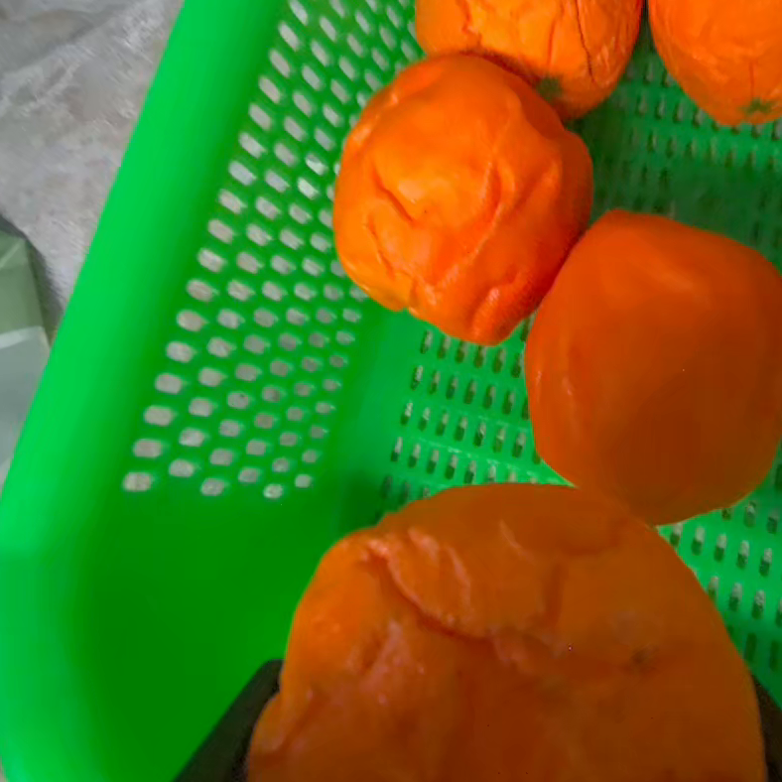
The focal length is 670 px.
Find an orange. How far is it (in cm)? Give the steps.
Location: (506, 741)
Endpoints: (274, 698), (756, 698)
Span in the image = 756 - 274 = 482 px
Real span ~ 5.2 cm
Distance = focal length * real span / span in the image = 670 * 5.2 / 482 = 7.2 cm
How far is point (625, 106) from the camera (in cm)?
23.3
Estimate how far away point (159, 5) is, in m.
0.279
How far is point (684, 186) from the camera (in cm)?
22.5
